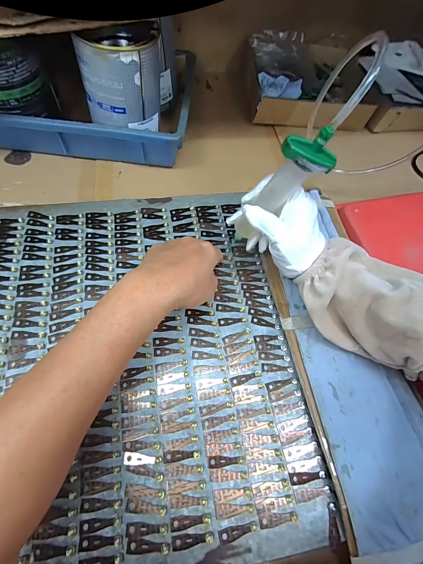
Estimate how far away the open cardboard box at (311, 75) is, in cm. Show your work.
Endpoints: (246, 64), (382, 64)
Physical span ≈ 27.0 cm
Apparent span = 382 - 246 = 136 px
Focal length ≈ 260 px
Distance = focal length * physical span / apparent span = 260 * 27.0 / 136 = 51.6 cm
